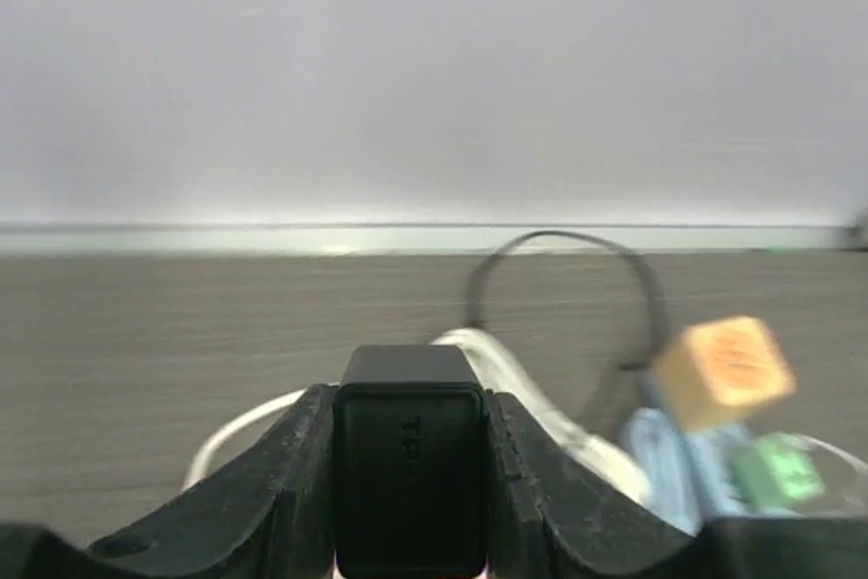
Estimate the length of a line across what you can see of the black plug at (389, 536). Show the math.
True size ≈ 2.5 cm
Endpoints: (335, 538), (485, 535)
Size in pixels = √((485 - 335)² + (538 - 535)²) = 150 px
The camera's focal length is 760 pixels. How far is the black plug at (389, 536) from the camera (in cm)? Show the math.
Depth = focal length · true size / size in pixels = 760 · 2.5 / 150 = 12.7 cm
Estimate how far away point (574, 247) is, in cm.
61.5
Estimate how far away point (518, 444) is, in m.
0.11
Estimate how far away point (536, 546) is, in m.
0.08
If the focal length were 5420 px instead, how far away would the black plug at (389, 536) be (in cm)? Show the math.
Depth = focal length · true size / size in pixels = 5420 · 2.5 / 150 = 90.3 cm
